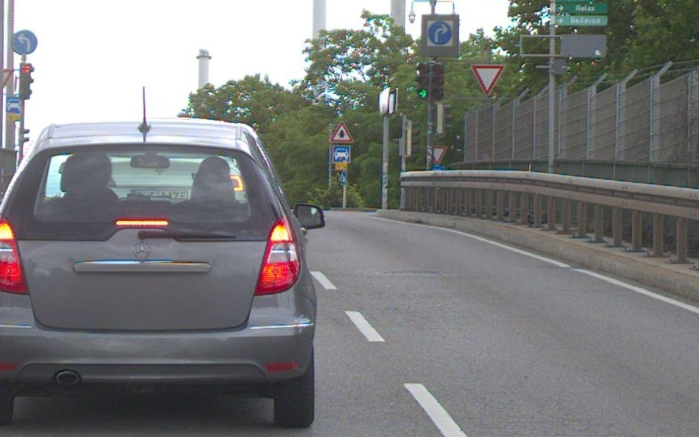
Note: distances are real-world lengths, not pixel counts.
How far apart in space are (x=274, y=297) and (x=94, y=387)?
97 cm

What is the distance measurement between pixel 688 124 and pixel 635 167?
2.32 metres

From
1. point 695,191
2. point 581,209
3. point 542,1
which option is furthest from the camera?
point 542,1

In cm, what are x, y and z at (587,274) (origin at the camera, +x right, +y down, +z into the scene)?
(260, 61, 2904)

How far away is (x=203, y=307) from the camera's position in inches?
515

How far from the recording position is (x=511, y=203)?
44183mm

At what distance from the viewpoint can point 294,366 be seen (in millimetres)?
13020

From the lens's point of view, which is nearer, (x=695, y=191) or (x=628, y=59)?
(x=695, y=191)

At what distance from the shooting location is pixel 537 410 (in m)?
15.2

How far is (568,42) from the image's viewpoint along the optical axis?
4889 cm

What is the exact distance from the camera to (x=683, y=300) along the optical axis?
968 inches

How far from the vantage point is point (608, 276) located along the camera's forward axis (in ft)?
94.0

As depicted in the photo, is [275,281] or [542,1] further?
[542,1]

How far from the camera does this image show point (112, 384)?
42.3ft

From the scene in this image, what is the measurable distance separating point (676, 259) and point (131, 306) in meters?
17.3

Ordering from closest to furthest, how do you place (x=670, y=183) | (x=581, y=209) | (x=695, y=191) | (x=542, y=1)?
(x=695, y=191) < (x=670, y=183) < (x=581, y=209) < (x=542, y=1)

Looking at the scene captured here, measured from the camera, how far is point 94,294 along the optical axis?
42.6ft

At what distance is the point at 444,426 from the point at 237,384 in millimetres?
1682

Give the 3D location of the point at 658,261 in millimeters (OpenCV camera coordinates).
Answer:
(3461, 471, 29820)

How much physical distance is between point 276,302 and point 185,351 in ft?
1.72

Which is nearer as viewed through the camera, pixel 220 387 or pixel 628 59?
pixel 220 387

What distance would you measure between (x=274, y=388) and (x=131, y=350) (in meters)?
0.73

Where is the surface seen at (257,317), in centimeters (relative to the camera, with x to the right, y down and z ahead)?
(-45, 48, 1302)
